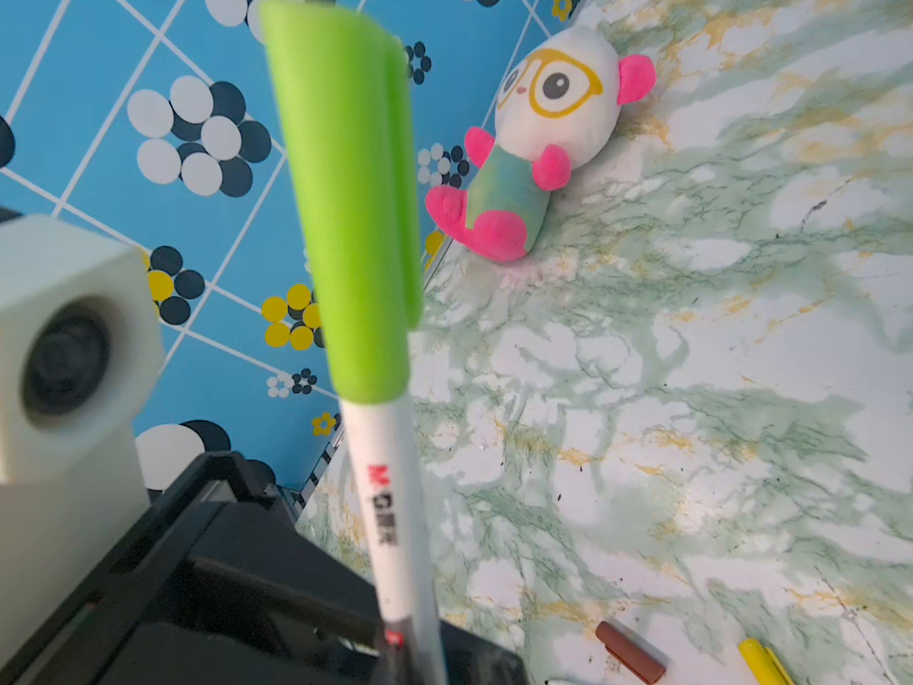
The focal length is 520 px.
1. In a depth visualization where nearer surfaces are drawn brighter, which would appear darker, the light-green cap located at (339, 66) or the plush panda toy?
The plush panda toy.
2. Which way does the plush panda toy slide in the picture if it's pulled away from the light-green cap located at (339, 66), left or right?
Right.
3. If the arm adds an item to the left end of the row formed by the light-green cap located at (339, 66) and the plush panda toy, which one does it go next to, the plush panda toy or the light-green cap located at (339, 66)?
The light-green cap.
